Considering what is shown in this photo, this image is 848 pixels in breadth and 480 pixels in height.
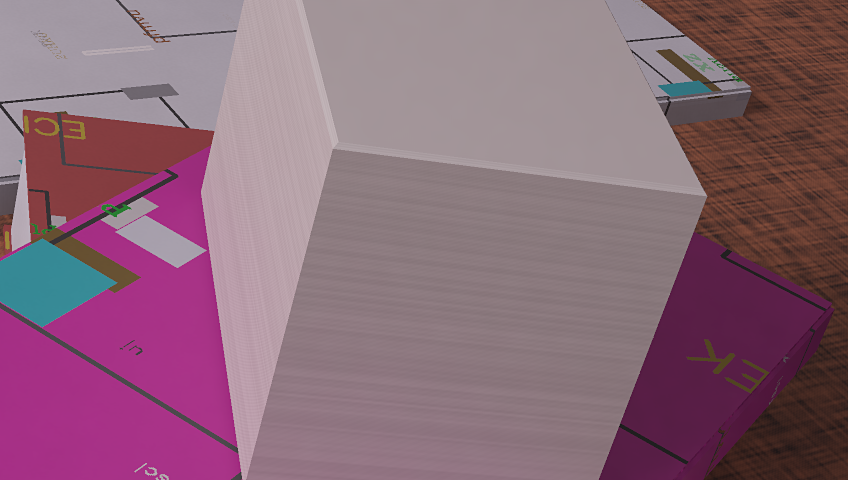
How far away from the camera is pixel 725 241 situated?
1.727 ft

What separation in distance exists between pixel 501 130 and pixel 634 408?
0.087 metres

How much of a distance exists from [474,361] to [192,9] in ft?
0.810

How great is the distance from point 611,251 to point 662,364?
0.273ft

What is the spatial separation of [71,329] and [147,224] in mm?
40

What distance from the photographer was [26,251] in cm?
36.7

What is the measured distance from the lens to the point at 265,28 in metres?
0.351

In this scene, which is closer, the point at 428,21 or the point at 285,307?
the point at 285,307

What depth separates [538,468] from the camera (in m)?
0.334

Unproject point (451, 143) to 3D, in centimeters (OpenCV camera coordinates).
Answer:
(0.4, -1.5, 29.9)

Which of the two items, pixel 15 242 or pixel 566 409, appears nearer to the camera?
pixel 566 409

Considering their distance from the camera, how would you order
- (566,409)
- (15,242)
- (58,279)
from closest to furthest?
(566,409)
(58,279)
(15,242)

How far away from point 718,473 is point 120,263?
147mm

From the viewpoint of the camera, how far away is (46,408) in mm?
331

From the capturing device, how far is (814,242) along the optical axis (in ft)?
1.765

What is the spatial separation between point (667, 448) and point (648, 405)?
0.013 metres

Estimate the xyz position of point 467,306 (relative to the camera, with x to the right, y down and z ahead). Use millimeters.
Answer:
(7, 10, 312)

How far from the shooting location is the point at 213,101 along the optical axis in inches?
19.72

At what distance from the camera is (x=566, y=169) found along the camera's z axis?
302 mm

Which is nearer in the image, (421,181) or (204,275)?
(421,181)

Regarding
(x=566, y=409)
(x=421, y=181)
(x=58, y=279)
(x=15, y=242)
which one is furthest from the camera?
(x=15, y=242)

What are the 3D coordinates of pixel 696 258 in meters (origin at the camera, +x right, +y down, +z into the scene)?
(0.058, 0.004, 0.426)

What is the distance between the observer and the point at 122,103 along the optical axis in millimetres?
489
